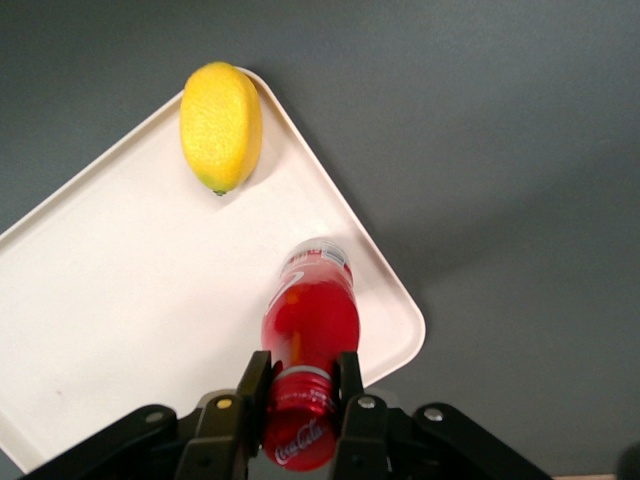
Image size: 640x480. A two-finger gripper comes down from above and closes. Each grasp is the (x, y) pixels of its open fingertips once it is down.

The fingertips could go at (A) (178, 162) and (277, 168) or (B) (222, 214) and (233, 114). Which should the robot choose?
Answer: A

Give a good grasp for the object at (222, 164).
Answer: [[173, 147], [286, 117]]

